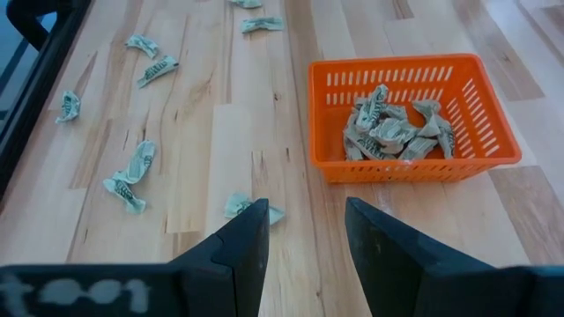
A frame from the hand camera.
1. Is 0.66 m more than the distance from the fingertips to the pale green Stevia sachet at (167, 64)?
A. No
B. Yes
B
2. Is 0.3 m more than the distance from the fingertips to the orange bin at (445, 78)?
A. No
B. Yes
B
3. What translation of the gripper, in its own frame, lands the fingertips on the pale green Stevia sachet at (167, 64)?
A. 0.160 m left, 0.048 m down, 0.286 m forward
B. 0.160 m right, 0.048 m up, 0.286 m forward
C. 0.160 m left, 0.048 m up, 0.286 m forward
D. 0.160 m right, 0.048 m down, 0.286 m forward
C
